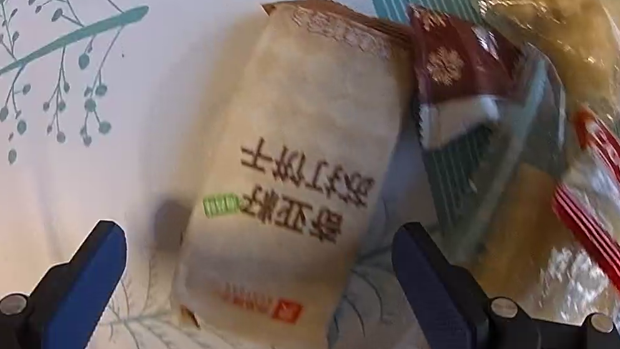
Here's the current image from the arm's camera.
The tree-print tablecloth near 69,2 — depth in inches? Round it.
6
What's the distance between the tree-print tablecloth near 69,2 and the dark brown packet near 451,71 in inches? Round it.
6
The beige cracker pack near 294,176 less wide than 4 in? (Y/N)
Y.
